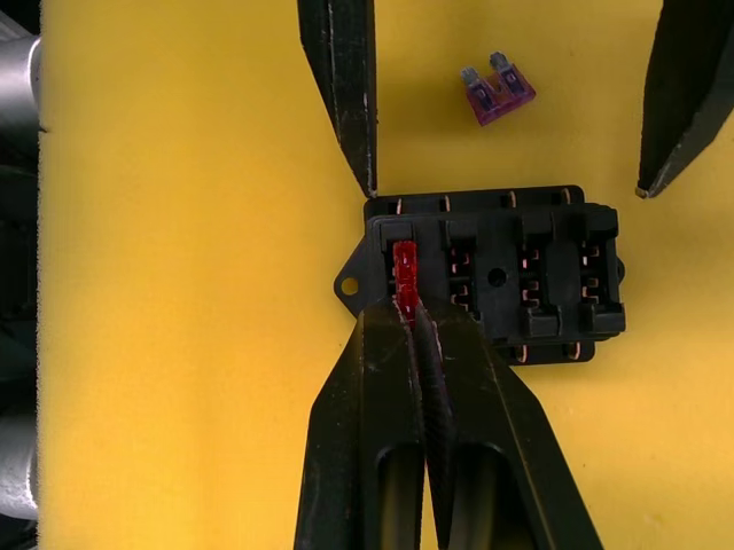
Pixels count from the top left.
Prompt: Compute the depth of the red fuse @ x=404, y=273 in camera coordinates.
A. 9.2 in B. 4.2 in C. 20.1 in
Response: B

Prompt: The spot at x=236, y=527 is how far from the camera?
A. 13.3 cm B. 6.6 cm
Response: A

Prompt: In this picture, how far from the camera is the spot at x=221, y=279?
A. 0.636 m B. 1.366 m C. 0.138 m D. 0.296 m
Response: C

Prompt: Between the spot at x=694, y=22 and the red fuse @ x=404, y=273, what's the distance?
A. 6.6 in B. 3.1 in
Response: B

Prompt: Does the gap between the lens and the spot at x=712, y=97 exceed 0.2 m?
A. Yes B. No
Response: B

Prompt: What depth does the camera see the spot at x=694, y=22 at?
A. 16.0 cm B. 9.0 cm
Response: B

